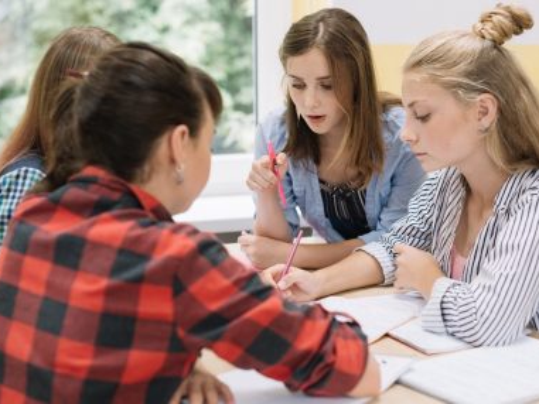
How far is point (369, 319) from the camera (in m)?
1.535
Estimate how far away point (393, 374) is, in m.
1.233
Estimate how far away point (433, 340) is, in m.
1.379
